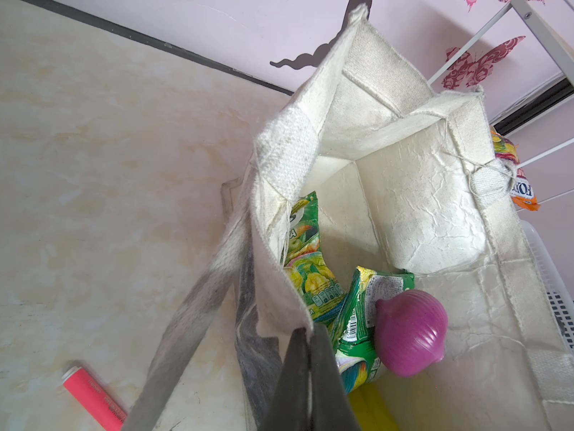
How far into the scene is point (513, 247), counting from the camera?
about 22.0 centimetres

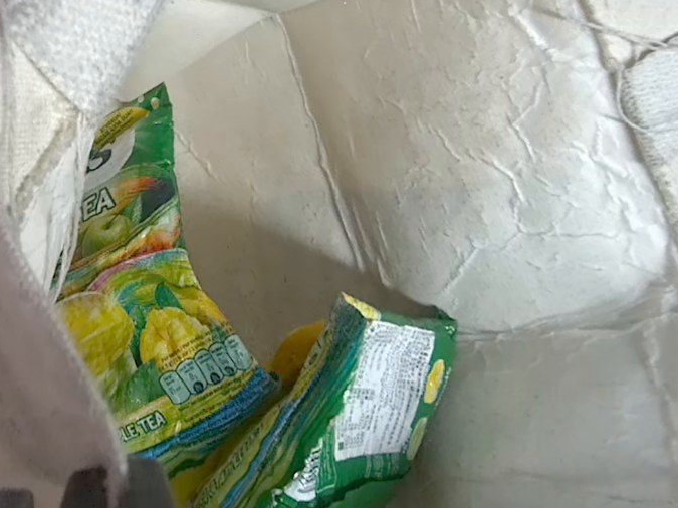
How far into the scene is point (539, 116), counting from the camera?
about 26.9 centimetres

